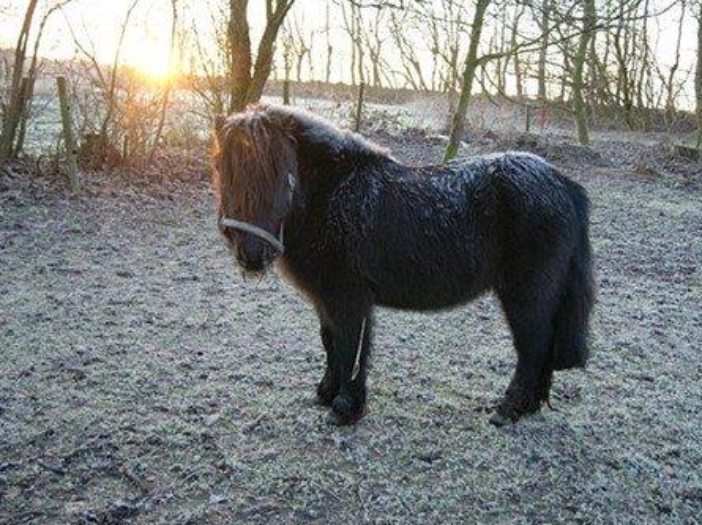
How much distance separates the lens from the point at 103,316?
5.48m

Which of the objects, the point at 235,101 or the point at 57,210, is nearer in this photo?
the point at 57,210

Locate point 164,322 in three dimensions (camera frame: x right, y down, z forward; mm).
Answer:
(-1705, 549, 5410)

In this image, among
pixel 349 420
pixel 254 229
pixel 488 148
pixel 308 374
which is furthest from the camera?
pixel 488 148

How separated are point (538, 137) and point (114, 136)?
12.0 meters

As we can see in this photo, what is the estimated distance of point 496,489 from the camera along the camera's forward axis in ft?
10.3

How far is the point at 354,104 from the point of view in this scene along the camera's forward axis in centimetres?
1985

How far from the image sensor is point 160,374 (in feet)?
14.5

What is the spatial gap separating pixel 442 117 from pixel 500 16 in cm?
1223

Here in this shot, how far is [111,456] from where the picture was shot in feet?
11.2

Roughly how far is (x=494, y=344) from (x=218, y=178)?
9.47 ft

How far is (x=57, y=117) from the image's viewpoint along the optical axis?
16.1 metres

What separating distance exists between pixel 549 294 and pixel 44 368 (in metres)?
3.69

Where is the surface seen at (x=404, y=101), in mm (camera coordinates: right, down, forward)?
(2897, -8619, 30643)

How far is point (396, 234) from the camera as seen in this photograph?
3.53 m

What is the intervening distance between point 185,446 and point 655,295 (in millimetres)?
5128

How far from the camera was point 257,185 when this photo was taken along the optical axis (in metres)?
3.19

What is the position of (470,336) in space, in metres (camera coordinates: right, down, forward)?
(1.10, 0.67, 5.20)

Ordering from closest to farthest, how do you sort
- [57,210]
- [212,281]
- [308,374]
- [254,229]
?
[254,229]
[308,374]
[212,281]
[57,210]

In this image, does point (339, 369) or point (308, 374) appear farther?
point (308, 374)

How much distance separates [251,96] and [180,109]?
2091mm

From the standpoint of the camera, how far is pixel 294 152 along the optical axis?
3406 millimetres

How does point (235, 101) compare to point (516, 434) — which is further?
point (235, 101)
